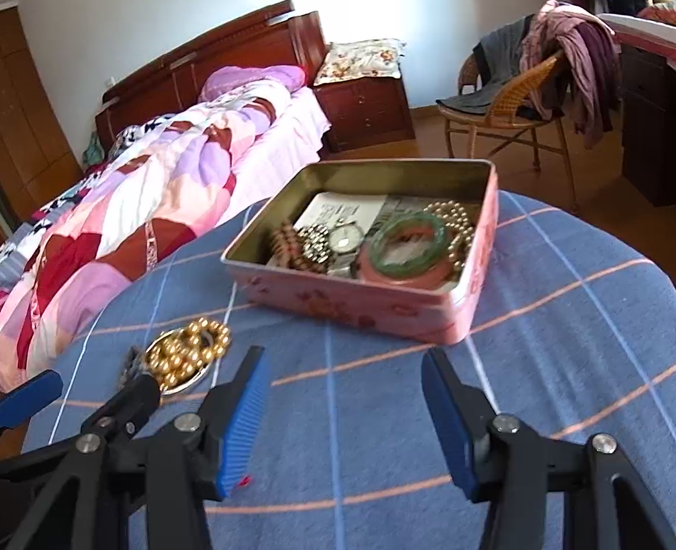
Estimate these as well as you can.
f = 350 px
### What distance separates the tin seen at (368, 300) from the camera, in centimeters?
21.8

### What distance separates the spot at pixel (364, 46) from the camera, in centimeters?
178.3

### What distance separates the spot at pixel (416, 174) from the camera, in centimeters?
30.8

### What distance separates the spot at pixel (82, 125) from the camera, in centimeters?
248.0

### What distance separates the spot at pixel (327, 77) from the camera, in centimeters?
183.3

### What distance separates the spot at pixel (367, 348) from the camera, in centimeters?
23.1

